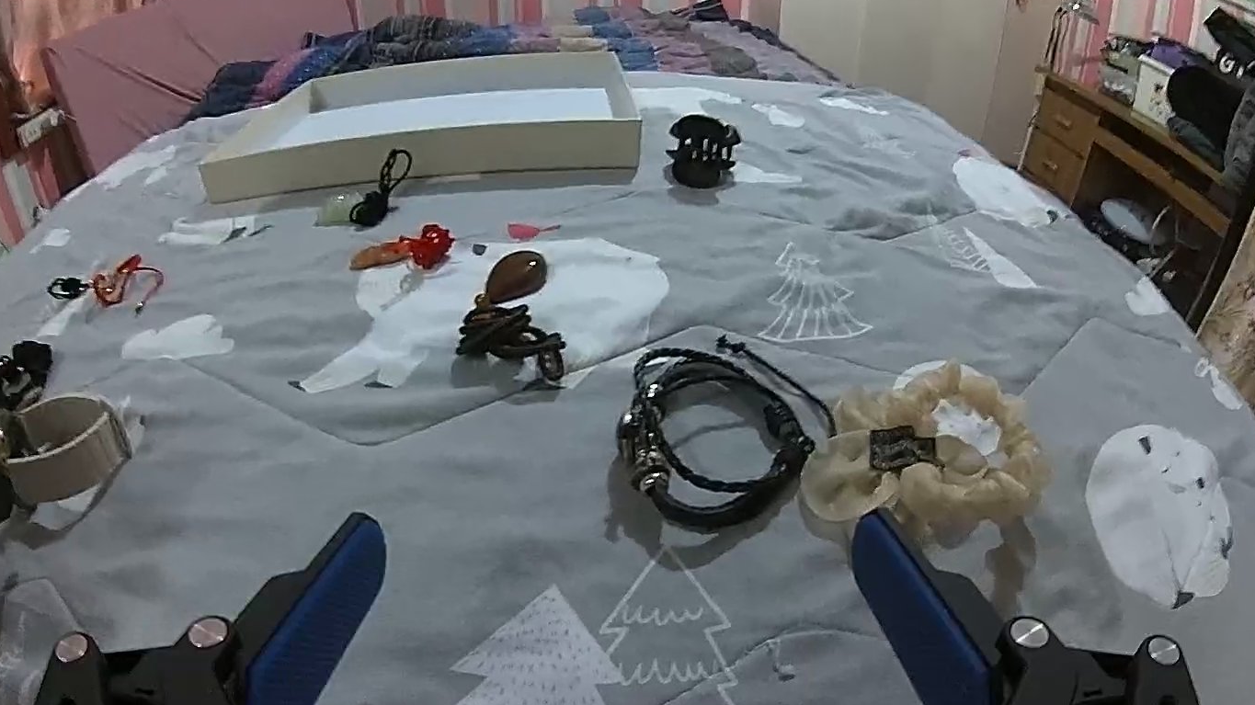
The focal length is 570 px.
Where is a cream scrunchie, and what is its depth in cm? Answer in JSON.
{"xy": [958, 492], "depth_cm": 13.1}
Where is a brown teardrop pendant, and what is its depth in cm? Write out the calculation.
Position in the image: (519, 277)
Opposite edges: (486, 284), (546, 266)
Apparent size = √((546 − 486)² + (284 − 266)²) = 63 px
True size ≈ 2.9 cm
Distance = focal length × true size / apparent size = 570 × 2.9 / 63 = 26.2 cm
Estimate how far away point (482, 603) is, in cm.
14.0
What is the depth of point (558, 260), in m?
0.271
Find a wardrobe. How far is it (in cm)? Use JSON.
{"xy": [917, 15], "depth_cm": 201.8}
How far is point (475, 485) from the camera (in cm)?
17.1
